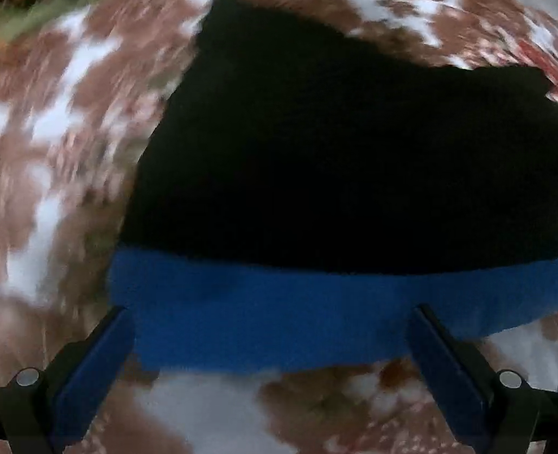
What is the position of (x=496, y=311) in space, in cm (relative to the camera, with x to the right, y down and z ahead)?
(13.6, 5.4, 17.1)

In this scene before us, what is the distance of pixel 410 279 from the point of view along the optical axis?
17.2 centimetres

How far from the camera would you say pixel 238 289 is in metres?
0.169

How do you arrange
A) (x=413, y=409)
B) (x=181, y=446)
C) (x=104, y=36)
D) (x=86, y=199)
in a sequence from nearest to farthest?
1. (x=181, y=446)
2. (x=413, y=409)
3. (x=86, y=199)
4. (x=104, y=36)

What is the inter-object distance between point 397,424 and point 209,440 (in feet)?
0.405

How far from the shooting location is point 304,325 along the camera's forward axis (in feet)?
0.556

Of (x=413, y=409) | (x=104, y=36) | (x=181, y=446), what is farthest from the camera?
(x=104, y=36)

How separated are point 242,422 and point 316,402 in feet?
0.161

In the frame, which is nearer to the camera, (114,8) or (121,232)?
(121,232)

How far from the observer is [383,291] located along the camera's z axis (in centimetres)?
17.1

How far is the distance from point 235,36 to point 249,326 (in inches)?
9.43

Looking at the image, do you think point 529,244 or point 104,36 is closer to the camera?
point 529,244

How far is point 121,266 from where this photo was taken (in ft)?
0.560

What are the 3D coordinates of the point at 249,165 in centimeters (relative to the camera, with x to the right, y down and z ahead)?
(-1.7, -3.7, 19.6)

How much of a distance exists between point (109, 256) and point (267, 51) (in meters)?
0.209

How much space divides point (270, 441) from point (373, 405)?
0.072 meters

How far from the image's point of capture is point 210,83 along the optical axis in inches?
9.37

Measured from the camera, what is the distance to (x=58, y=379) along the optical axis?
0.065m

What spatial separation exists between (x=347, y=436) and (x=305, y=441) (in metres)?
0.028

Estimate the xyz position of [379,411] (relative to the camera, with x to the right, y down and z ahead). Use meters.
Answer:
(0.068, 0.124, 0.192)

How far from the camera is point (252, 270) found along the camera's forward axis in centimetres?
17.1

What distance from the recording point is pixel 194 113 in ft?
0.710
